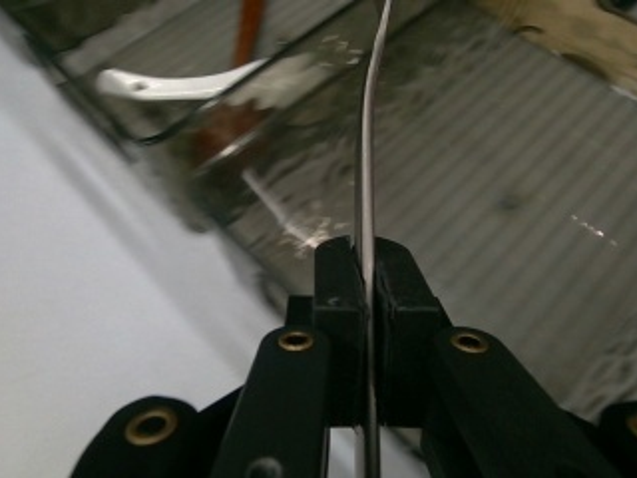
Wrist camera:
Depth comparison of the spot at pixel (440, 287) and the spot at pixel (502, 52): the farther is the spot at pixel (502, 52).
In this image, the depth of the spot at pixel (46, 361) is roughly 0.20 m.
The depth gap between the spot at pixel (389, 251) and the farther spot at pixel (176, 22) is 0.20 m.
Along the camera's viewing axis, the spot at pixel (245, 335) is 0.20 m out.
The image puts the spot at pixel (590, 311) at a depth of 0.20 m.
